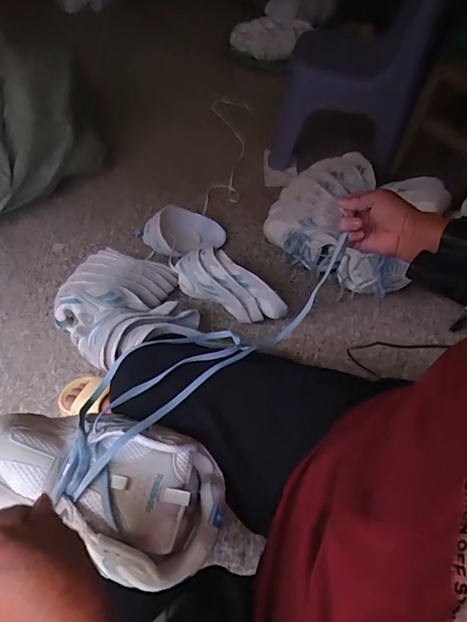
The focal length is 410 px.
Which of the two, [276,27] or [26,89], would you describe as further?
[276,27]

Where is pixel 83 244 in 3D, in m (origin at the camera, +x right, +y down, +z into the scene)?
(-0.421, -0.189, 1.150)

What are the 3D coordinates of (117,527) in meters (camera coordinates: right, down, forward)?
(-0.095, 0.177, 0.348)

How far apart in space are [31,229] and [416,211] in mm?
1060

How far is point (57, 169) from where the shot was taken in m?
1.159

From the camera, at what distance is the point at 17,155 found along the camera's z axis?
42.23 inches

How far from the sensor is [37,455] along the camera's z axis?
1.217 ft

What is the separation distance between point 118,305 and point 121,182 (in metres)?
0.615

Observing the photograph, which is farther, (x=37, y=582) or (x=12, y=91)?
(x=12, y=91)

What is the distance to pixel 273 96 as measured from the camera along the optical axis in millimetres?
1511

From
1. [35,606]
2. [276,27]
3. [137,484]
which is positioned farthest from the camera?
[276,27]

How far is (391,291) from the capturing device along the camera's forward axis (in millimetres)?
996

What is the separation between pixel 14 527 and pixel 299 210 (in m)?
0.951

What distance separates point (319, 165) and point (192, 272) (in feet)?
1.642

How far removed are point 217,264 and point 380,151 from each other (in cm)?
99.2

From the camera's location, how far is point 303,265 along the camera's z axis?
1072mm

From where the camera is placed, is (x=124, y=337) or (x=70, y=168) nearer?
(x=124, y=337)

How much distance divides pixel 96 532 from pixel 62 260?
35.32 inches

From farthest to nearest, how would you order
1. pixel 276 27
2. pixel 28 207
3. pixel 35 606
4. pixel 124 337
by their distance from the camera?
1. pixel 276 27
2. pixel 28 207
3. pixel 124 337
4. pixel 35 606

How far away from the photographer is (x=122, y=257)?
3.068 feet

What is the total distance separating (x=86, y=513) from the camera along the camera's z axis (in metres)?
0.358

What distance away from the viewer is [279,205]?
1.082 metres

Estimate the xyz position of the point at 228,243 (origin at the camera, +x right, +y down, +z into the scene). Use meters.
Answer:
(-0.015, -0.194, 1.170)
